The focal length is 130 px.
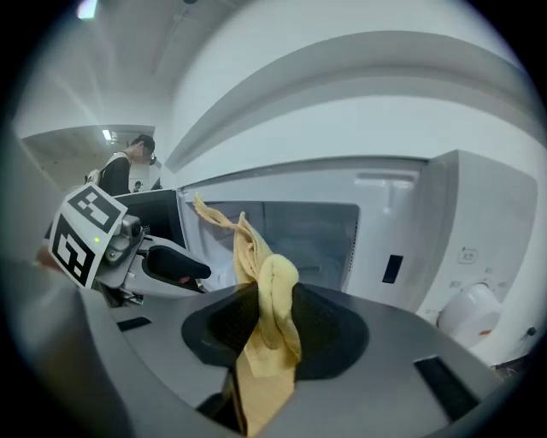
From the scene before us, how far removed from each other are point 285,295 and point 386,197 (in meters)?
0.10

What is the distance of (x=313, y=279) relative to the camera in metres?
0.25

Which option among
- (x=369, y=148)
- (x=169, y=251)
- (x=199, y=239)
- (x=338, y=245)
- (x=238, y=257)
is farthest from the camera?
(x=338, y=245)

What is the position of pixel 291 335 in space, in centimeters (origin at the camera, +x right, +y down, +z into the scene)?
(1.4, 10.5, 9.2)

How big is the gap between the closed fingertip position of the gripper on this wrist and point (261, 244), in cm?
3.1

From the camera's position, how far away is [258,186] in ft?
0.39

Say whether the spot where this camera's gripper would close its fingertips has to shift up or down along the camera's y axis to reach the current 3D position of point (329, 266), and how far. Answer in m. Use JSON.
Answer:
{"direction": "down", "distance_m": 0.063}

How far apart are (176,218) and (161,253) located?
0.09 m

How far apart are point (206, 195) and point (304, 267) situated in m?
0.26

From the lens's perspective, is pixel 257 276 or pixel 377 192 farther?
pixel 257 276

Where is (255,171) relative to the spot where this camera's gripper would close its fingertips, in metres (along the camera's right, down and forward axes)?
(-0.012, -0.098, 0.011)

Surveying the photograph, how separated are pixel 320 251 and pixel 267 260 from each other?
30.4 cm

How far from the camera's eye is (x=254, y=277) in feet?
0.36

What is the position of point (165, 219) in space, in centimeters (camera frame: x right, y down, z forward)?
(-21.2, 0.2, 20.6)

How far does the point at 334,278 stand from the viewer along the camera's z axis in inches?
9.57

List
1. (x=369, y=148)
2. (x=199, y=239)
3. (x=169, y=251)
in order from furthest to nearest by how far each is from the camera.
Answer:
1. (x=199, y=239)
2. (x=169, y=251)
3. (x=369, y=148)

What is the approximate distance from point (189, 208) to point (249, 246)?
195 millimetres

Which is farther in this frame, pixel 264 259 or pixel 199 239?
pixel 199 239

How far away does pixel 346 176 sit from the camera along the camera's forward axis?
8.0 centimetres

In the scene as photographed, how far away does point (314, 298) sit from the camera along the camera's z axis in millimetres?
77

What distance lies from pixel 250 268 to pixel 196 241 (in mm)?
203

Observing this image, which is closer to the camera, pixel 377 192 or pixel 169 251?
pixel 377 192

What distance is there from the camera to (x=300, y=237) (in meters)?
0.43

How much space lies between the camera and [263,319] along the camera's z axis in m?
0.10

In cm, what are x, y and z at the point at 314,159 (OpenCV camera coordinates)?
(2.8, -4.2, 8.5)

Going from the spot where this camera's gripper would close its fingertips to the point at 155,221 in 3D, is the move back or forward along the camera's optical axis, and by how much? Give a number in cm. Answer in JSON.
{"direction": "forward", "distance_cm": 8.6}

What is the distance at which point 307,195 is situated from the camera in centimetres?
9.8
